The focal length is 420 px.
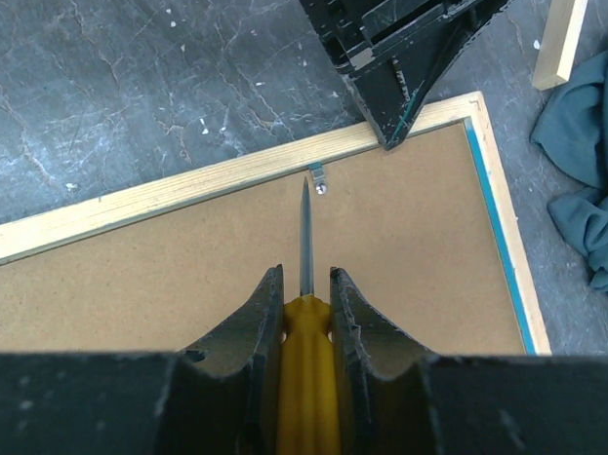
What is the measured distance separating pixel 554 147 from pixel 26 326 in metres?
0.359

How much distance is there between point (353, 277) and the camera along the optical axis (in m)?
0.255

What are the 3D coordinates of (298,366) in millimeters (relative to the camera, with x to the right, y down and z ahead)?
(-1, 35, 105)

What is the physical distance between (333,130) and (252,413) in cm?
21.8

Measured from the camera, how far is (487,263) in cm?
28.7

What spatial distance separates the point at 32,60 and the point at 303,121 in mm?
143

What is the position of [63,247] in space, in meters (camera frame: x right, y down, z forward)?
(-0.119, 0.010, 0.211)

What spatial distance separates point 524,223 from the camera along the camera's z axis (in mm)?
311

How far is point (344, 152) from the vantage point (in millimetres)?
251

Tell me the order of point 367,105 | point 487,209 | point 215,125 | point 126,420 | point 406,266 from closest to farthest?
point 126,420
point 367,105
point 215,125
point 406,266
point 487,209

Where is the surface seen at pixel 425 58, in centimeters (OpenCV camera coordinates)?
(5.9, -8.2, 20.3)

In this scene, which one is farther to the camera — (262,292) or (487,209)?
(487,209)

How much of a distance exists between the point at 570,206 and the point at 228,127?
258mm

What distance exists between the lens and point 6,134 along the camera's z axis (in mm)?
208

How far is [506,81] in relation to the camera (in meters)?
0.308

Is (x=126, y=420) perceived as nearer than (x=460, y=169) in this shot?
Yes

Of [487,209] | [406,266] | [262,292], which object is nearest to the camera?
[262,292]

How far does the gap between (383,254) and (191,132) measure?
13.4 centimetres

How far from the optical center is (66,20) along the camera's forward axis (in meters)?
0.217

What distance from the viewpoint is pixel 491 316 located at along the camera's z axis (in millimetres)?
287

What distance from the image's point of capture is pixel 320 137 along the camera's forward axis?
24.7 centimetres

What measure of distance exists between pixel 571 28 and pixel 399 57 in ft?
0.638

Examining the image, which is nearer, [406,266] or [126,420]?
[126,420]
